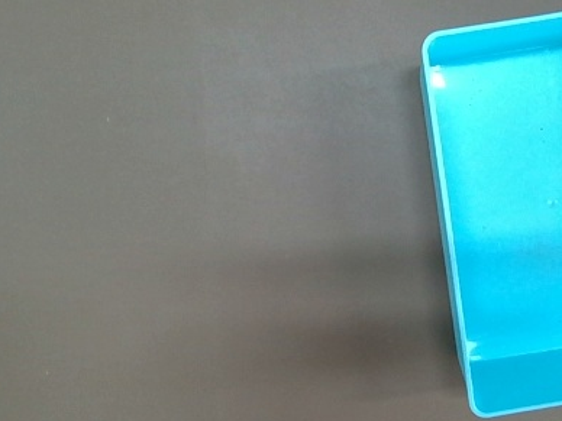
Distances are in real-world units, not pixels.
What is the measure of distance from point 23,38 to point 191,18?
0.535 feet

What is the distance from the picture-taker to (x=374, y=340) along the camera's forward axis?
55.5 cm

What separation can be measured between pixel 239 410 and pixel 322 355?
10.5 cm

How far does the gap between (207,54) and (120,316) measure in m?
0.28

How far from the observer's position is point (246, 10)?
544 mm

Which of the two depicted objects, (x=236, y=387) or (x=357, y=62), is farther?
(x=236, y=387)

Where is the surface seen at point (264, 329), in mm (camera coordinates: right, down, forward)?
(-16, 121, 568)

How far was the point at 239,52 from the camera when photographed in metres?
0.55

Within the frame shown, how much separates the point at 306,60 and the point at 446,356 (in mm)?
324

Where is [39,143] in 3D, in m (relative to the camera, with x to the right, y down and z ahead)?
(-0.234, -0.064, 0.581)

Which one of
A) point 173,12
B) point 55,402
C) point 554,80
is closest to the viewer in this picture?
point 554,80

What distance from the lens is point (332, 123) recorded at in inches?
21.36

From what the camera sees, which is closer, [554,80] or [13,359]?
[554,80]

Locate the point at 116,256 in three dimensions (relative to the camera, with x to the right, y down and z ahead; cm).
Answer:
(-16.3, 4.7, 58.1)

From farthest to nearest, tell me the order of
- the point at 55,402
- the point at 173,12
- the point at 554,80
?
the point at 55,402 > the point at 173,12 > the point at 554,80

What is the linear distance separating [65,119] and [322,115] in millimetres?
249

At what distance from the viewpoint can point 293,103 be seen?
21.49 inches

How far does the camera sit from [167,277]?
0.58m

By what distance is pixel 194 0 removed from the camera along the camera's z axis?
55.0 cm

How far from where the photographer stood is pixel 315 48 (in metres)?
0.54

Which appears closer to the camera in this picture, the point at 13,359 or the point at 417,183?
the point at 417,183

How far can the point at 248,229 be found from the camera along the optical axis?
0.56 m

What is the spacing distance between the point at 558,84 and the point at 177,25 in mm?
365
